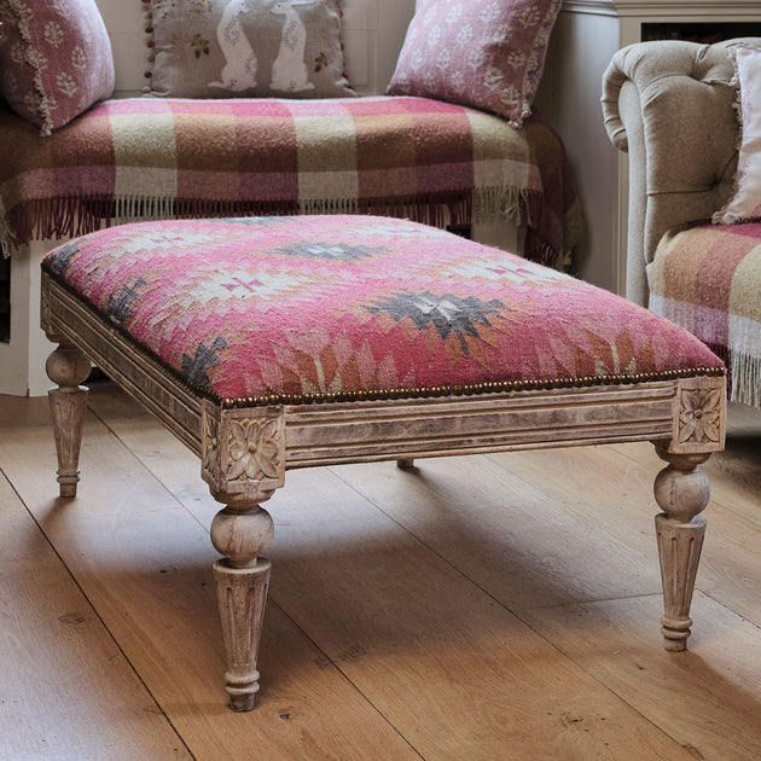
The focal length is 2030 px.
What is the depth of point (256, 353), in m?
2.405
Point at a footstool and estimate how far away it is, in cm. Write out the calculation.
Pixel: (366, 370)
Edge pixels: (42, 326), (724, 413)
Apparent span = √((724 − 42)² + (413 − 326)²) = 688 px
Actual span ≈ 86.1 cm
Depth = focal length × actual span / apparent span = 2030 × 86.1 / 688 = 254.0 cm
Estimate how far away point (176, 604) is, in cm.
279.1
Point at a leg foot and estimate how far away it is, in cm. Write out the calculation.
Pixel: (240, 594)
Edge pixels: (240, 507), (240, 710)
Apparent span = 710 − 507 = 203 px
Actual span ≈ 24.4 cm
Depth = focal length × actual span / apparent span = 2030 × 24.4 / 203 = 244.0 cm
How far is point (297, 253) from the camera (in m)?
2.837
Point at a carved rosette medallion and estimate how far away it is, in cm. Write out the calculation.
Pixel: (243, 452)
Edge pixels: (239, 410), (247, 498)
Apparent span = √((247 − 239)² + (498 − 410)²) = 88 px
Actual span ≈ 10.4 cm
Depth = focal length × actual span / apparent span = 2030 × 10.4 / 88 = 239.9 cm
